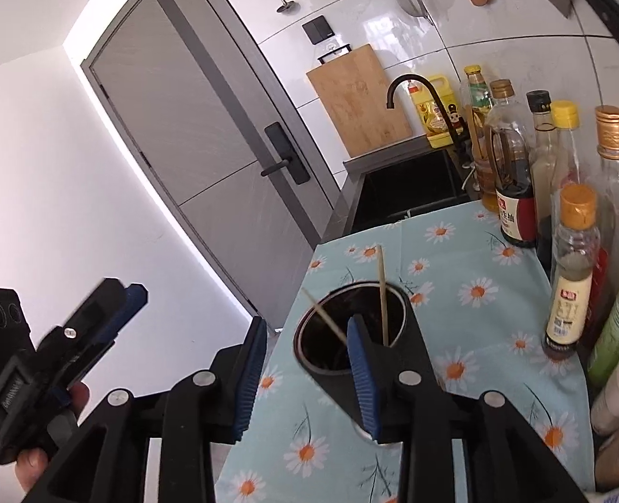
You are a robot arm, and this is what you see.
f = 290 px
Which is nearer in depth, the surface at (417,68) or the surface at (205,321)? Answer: The surface at (417,68)
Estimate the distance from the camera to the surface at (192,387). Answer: About 7.4 centimeters
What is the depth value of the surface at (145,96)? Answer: About 109.4 centimeters
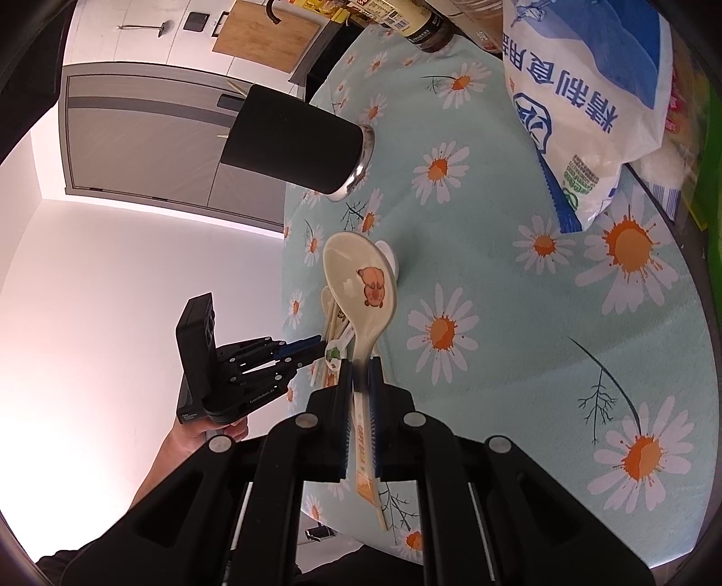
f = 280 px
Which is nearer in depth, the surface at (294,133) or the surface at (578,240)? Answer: The surface at (578,240)
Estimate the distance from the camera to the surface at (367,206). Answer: About 28.8 centimeters
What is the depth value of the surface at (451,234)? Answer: About 18.9 centimeters
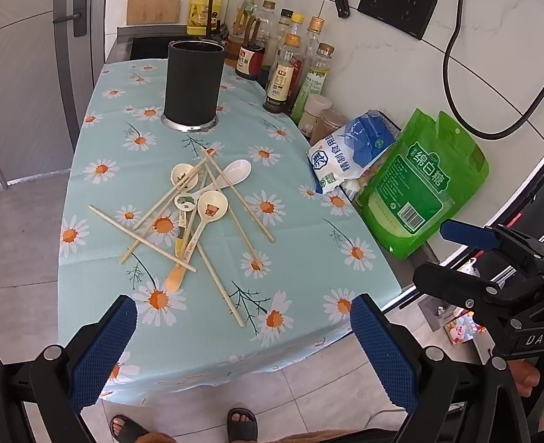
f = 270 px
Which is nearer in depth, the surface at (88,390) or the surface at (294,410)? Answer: The surface at (88,390)
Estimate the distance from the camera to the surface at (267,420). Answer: About 89.6 centimeters
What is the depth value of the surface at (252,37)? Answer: About 63.6 centimeters
